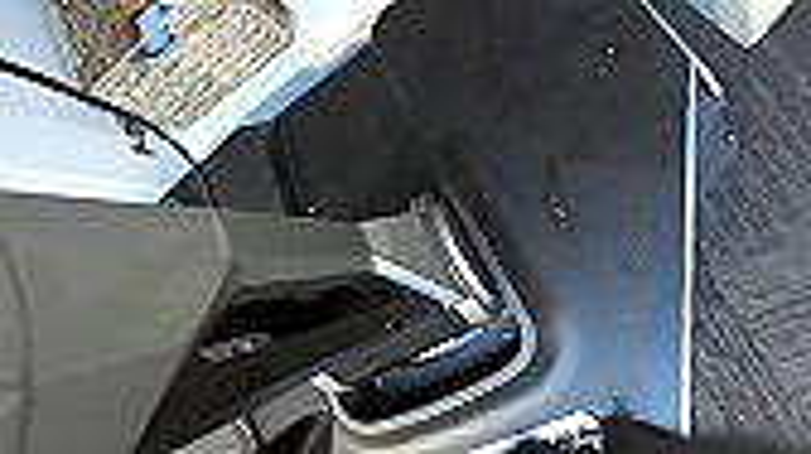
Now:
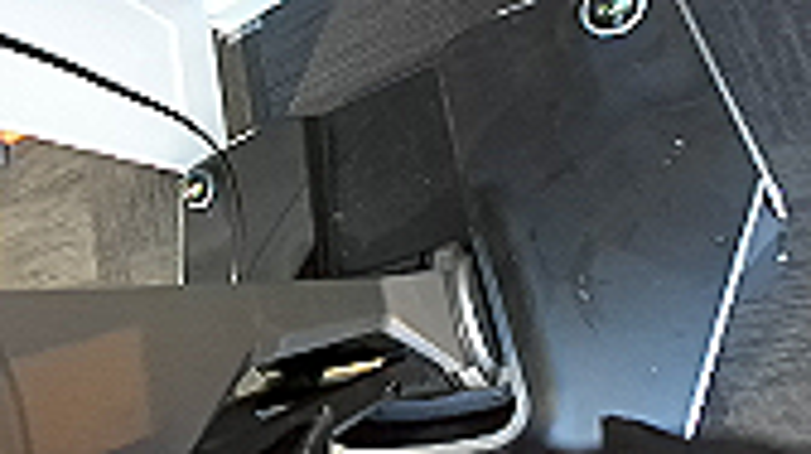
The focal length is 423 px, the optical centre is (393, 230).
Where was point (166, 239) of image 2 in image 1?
hidden
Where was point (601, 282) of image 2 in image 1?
[572, 197]
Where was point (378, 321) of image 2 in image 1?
[365, 262]
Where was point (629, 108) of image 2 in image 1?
[557, 32]
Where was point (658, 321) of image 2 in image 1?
[633, 217]
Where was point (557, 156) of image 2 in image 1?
[503, 94]
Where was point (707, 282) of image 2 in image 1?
[667, 169]
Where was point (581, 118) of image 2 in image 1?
[516, 53]
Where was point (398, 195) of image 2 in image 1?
[364, 174]
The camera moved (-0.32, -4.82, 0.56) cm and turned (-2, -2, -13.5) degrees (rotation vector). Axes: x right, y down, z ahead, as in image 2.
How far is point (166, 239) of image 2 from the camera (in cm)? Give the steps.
Same point in image 1: hidden, so can't triangulate
Depth ≈ 100.0 cm
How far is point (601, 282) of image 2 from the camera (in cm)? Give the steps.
Same point in image 1: (572, 197)
Lens distortion: small
Corrected for the turn = (572, 197) rotated by (2, 2, 13.5) degrees = (594, 227)
Shift in y = 227 - 282 = -55 px
Pixels from centre = 227 - 230 = -3 px
Depth = (focal length × move down - pixels from centre × move ahead) / shift = (423 × (-4.82) - (-3) × 0.56) / (-55) = (-2038.86 - (-1.68)) / (-55) = -2037.18 / (-55) = 37.0 cm
